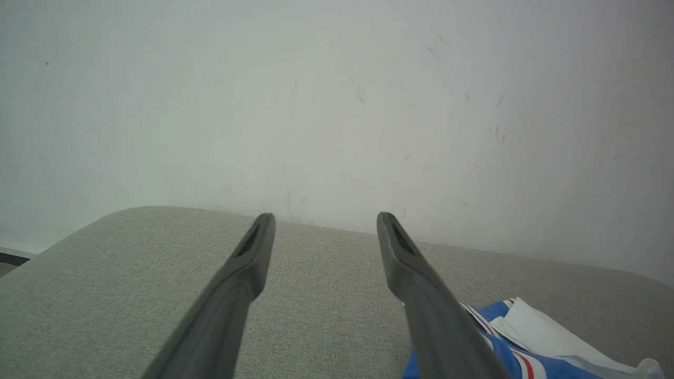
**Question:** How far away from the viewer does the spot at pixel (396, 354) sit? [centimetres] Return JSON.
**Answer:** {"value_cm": 23.9}

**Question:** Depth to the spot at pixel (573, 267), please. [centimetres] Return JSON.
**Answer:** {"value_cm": 46.4}

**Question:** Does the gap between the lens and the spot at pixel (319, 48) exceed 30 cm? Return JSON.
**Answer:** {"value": true}

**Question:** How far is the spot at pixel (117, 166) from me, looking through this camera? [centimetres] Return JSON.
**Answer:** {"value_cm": 57.3}

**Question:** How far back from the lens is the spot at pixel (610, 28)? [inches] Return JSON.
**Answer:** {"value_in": 17.3}

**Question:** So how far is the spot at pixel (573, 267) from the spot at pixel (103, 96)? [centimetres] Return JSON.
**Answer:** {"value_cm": 96.7}

